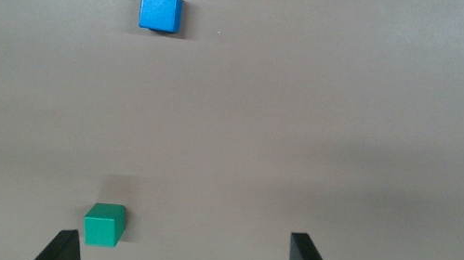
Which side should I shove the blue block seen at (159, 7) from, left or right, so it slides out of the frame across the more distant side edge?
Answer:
Left
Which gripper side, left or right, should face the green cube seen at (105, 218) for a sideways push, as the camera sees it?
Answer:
Left
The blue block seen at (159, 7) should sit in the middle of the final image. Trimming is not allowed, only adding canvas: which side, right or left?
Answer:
Left
